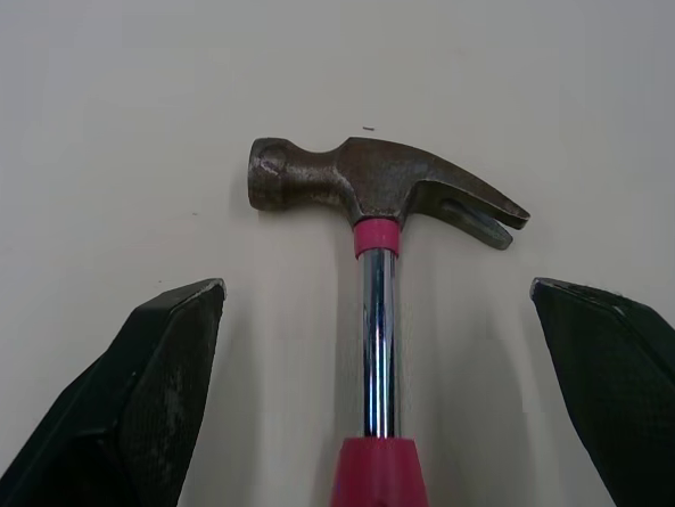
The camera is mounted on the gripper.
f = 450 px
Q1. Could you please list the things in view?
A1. A hammer and two black gripper fingers

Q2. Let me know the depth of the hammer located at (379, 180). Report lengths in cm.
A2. That's 12.1 cm.

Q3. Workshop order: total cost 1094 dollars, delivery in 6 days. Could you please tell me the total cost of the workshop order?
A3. 1094 dollars

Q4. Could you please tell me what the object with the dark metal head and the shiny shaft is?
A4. It is a claw hammer.

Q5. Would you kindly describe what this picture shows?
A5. A claw hammer with a pink and chrome handle lies on a pale surface between two black gripper fingers.

